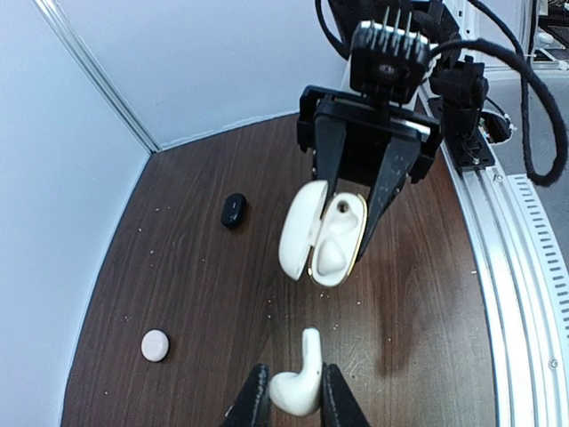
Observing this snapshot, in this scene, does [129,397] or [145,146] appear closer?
[129,397]

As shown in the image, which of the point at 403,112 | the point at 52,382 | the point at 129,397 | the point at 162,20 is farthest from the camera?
the point at 162,20

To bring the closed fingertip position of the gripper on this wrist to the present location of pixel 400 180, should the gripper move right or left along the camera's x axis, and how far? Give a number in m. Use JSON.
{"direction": "right", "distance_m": 0.064}

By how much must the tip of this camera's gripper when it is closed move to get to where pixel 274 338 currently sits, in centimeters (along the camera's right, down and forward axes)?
(-2.4, 9.6, 27.3)

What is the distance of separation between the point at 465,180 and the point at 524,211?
10.4 cm

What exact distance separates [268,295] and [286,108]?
0.48 meters

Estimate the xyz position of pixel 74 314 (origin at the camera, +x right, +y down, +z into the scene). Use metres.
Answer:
(-0.461, 0.194, 0.497)

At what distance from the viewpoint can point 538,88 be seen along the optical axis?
0.09 metres

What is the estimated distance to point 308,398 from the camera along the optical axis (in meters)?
0.08

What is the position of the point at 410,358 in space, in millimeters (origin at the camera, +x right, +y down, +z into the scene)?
(133, 153, 297)

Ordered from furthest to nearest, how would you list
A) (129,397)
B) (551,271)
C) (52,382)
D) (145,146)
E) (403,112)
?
1. (145,146)
2. (52,382)
3. (129,397)
4. (551,271)
5. (403,112)

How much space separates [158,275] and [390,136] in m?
0.46

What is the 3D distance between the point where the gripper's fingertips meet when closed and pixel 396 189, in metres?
0.13

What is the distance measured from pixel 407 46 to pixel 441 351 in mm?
309

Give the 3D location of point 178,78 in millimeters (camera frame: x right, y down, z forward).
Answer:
(-278, -349, 636)

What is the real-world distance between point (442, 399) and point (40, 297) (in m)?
0.68

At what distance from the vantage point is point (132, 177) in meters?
0.73

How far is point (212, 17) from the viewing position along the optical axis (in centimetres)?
51.1

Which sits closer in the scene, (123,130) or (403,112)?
(403,112)

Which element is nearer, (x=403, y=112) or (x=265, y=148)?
(x=403, y=112)

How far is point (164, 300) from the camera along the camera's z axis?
458 millimetres

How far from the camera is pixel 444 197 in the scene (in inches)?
15.63

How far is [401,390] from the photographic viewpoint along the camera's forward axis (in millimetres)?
279

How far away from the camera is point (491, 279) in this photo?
1.028 ft

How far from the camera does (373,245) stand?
1.296 feet

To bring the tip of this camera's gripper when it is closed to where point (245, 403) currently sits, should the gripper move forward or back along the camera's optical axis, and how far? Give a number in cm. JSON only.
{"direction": "back", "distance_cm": 2.5}

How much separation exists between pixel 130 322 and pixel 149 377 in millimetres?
117
